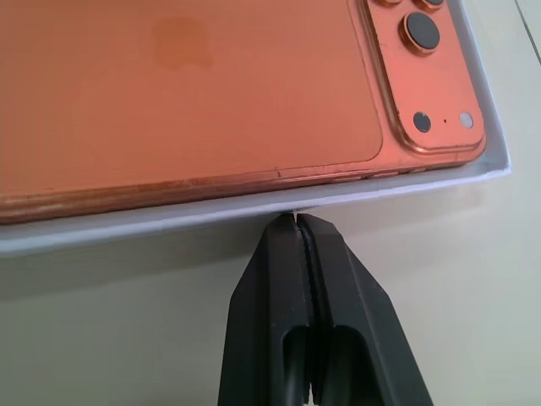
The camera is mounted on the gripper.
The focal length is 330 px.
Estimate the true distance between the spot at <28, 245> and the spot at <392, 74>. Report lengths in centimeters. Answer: 10.8
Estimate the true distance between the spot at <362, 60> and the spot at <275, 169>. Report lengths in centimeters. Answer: 5.0
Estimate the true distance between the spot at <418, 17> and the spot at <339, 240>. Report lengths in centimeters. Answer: 8.7
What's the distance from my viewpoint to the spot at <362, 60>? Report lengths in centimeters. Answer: 10.3
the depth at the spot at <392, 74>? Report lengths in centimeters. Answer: 10.4
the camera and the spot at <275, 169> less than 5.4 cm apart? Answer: No
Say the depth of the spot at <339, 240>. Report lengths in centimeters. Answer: 7.5
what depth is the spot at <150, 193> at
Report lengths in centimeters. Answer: 7.2
